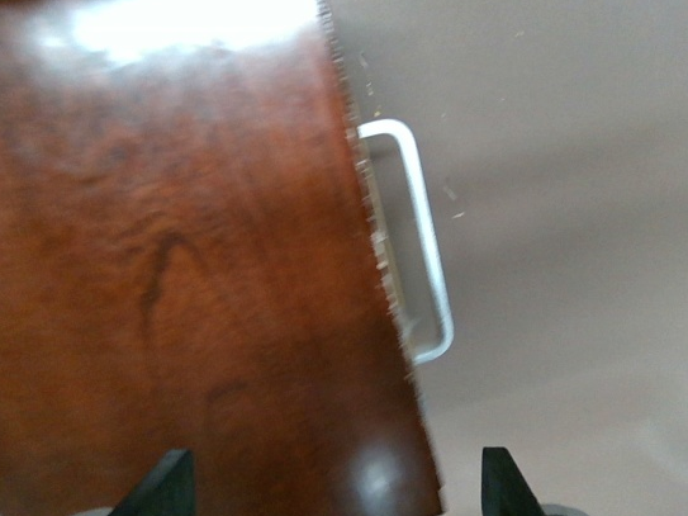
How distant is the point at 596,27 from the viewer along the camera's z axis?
43.1cm

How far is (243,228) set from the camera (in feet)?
0.826

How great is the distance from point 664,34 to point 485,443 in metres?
0.455

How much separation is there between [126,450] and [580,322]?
0.452 metres

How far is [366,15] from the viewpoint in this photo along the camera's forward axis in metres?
0.417

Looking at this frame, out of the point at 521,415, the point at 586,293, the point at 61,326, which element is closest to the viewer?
the point at 61,326

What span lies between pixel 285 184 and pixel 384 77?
9.10 inches

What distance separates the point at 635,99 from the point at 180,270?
0.438 metres

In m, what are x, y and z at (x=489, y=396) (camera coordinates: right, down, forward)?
(0.164, 0.155, 0.539)

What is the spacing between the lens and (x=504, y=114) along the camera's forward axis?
17.69 inches

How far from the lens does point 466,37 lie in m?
0.427

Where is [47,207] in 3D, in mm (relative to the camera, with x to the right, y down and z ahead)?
(-142, -24, 241)

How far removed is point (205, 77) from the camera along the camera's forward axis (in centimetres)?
23.0

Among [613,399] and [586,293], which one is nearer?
[586,293]

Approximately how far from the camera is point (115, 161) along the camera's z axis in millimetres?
238

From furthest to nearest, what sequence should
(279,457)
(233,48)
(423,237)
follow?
(423,237)
(279,457)
(233,48)

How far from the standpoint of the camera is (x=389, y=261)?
0.484 meters

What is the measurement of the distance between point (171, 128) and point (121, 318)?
0.102 m

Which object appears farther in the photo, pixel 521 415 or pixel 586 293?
pixel 521 415

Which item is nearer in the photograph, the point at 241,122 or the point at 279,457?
the point at 241,122

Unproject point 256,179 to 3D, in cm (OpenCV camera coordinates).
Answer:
(-4.3, -3.8, 24.5)

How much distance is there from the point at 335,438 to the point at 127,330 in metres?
0.134

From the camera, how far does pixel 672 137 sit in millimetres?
466
